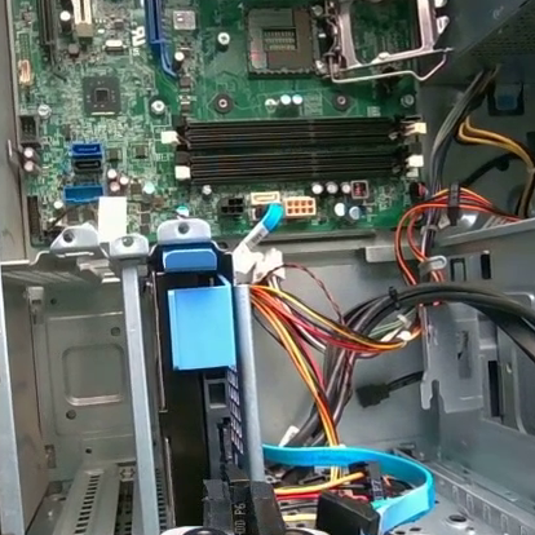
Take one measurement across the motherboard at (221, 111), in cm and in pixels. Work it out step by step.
Actual size ~ 23.8 cm
Edge pixels: (18, 116), (413, 107)
Size in the image = sqrt((413 - 18)**2 + (116 - 107)**2) = 395 px
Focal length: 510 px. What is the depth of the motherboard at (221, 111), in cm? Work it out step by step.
Depth = focal length * actual size / size in the image = 510 * 23.8 / 395 = 30.7 cm
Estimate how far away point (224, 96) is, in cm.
30.5
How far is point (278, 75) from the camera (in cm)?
30.8
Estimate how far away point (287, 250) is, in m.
0.32
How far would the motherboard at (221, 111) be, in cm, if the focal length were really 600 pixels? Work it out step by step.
Depth = focal length * actual size / size in the image = 600 * 23.8 / 395 = 36.2 cm
